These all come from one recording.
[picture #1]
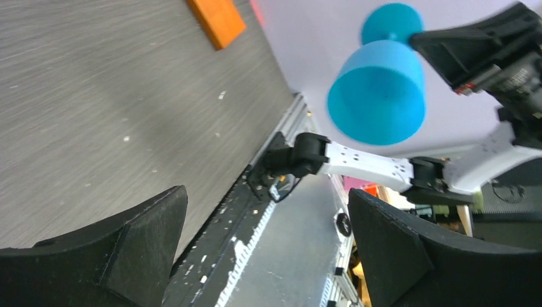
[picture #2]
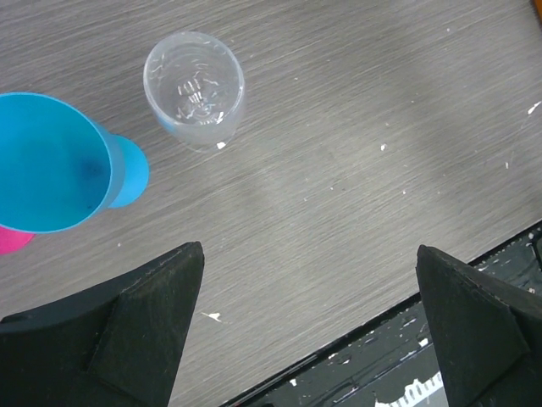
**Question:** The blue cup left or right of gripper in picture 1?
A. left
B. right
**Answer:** B

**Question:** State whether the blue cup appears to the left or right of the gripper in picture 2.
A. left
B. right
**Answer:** A

